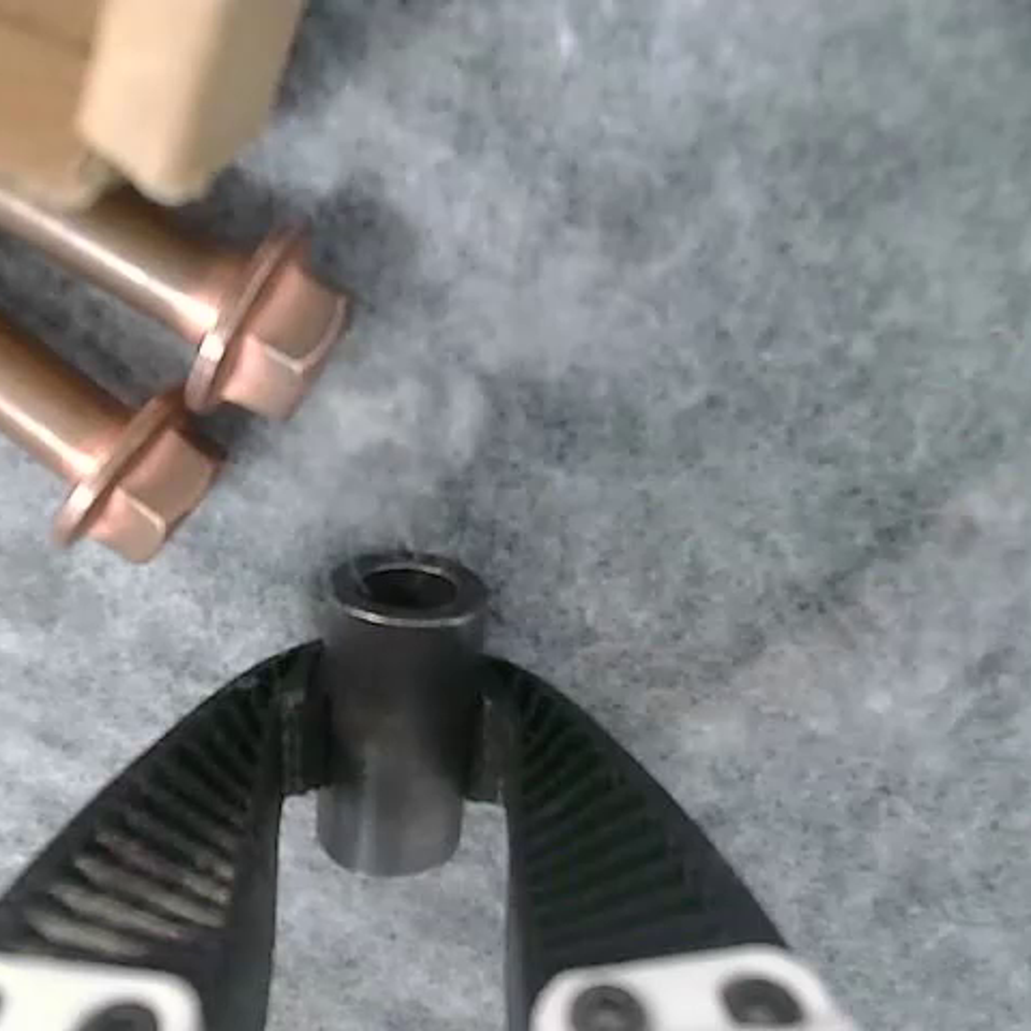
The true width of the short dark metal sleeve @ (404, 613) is 0.017 m.
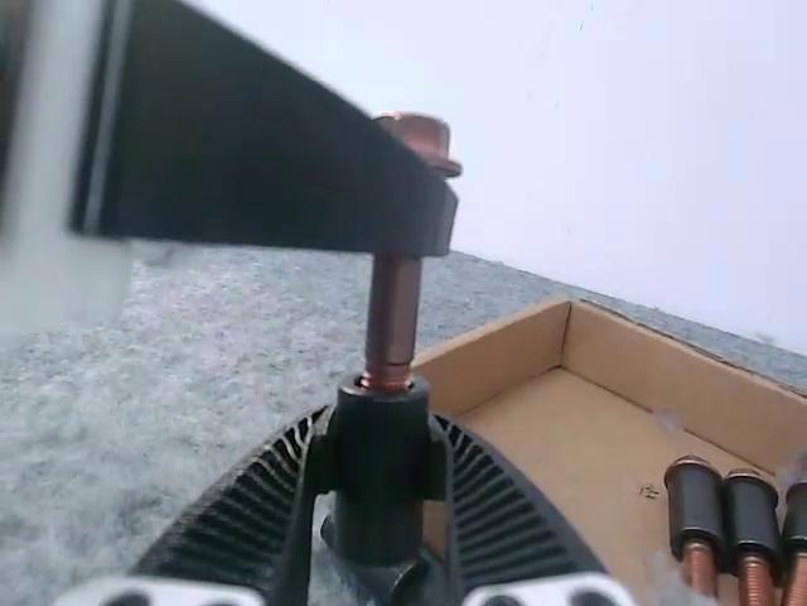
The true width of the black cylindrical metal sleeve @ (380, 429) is 0.018 m.
